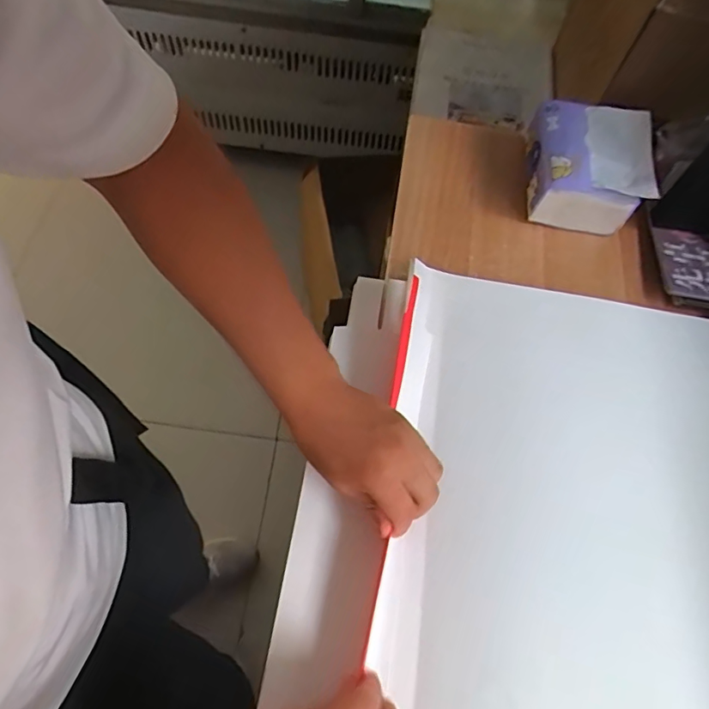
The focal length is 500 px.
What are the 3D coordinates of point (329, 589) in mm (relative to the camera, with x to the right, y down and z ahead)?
(-19, 179, 381)

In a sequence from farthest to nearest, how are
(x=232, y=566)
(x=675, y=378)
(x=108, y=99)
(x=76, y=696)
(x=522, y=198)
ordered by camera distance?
(x=232, y=566)
(x=76, y=696)
(x=522, y=198)
(x=675, y=378)
(x=108, y=99)

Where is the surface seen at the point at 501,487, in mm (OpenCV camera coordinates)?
(172, 155, 584)

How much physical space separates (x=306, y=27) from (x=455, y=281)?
36.60 inches

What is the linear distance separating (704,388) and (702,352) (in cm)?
3.6

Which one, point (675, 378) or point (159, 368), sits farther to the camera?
point (159, 368)

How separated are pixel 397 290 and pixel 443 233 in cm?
10.2

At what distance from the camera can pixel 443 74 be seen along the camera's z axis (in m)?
0.73

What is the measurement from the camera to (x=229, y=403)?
4.162 feet

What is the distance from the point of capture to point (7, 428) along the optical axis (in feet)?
0.77

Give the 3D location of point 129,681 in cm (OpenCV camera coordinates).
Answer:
(-37.7, 54.6, 83.5)

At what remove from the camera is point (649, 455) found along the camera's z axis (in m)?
0.53

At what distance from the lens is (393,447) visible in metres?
0.34

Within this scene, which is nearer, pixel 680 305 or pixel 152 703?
pixel 680 305

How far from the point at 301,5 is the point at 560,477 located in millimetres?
1094

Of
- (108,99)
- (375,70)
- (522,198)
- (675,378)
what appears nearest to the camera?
(108,99)

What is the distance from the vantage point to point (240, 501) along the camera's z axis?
122.2 centimetres

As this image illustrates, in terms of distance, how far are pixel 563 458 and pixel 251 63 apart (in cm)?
122.1

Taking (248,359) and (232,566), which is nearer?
(248,359)

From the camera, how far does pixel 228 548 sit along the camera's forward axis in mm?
1084

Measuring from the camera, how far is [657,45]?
51.8cm

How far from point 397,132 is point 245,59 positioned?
1.436 ft

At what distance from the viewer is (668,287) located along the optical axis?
0.51m
